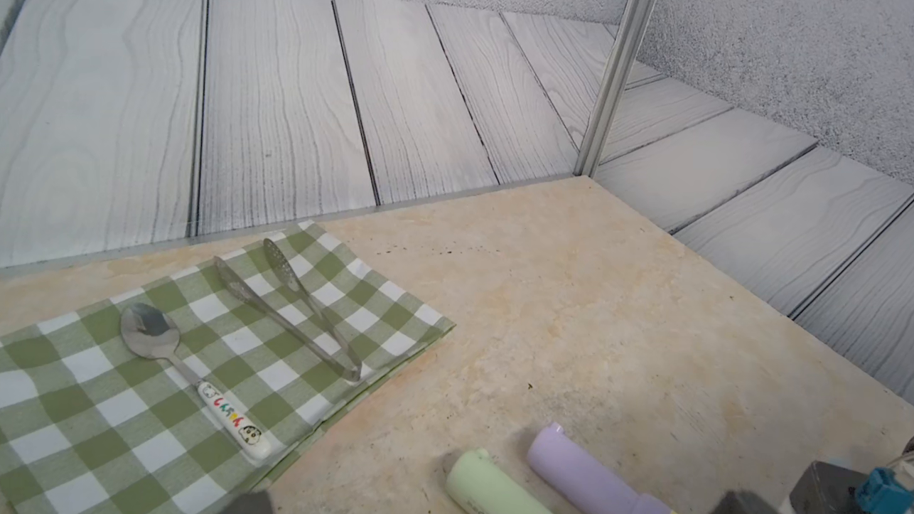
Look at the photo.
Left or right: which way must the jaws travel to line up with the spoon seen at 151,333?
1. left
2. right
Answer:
1
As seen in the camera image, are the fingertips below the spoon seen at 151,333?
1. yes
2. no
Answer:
1
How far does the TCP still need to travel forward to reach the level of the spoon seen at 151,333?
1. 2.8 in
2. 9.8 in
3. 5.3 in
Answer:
2
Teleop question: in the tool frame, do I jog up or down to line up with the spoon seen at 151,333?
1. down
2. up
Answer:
1
